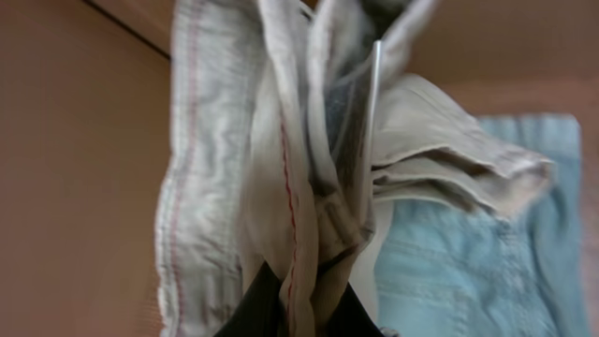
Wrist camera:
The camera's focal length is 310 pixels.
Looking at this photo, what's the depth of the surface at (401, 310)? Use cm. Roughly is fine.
26

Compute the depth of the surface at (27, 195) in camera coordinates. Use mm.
260

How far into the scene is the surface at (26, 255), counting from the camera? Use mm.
260

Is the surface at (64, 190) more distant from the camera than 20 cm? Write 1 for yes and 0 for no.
1

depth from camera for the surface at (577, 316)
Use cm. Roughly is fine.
24

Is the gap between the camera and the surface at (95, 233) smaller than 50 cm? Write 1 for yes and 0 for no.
1

